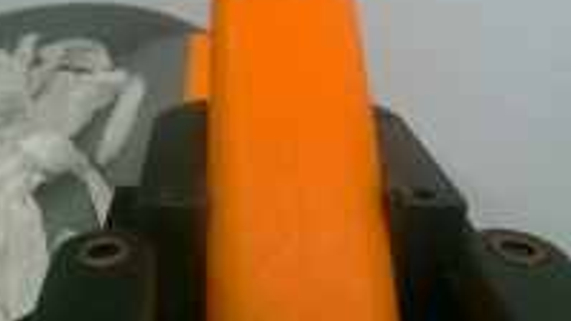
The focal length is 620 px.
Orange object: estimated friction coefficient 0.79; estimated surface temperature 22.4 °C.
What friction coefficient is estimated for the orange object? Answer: The orange object's estimated friction coefficient is 0.79.
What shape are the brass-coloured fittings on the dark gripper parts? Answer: Round, like small rings
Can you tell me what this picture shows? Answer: A smooth, bright orange object sits between the dark jaws of a gripper, with white shreds on a grey rounded surface to the left and a plain pale surface behind.
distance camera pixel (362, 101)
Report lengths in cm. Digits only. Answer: 9.2
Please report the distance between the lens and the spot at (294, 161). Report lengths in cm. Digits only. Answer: 8.5
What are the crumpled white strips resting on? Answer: They are resting on a grey, rounded surface that looks like a plate or tray.
